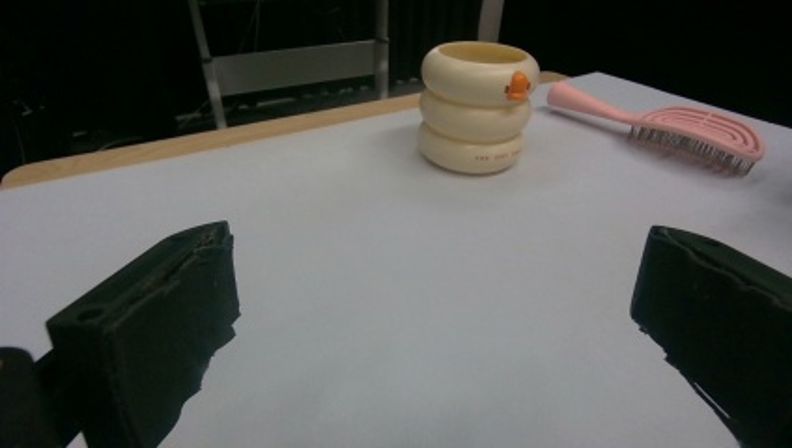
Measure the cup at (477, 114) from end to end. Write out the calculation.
Actual size ~ 12.9 cm
Edges: (473, 174), (482, 42)
Apparent size = sqrt((482 - 473)**2 + (174 - 42)**2) = 132 px
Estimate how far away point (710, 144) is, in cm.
40.4
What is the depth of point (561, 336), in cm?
23.0
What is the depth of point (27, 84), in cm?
144.1
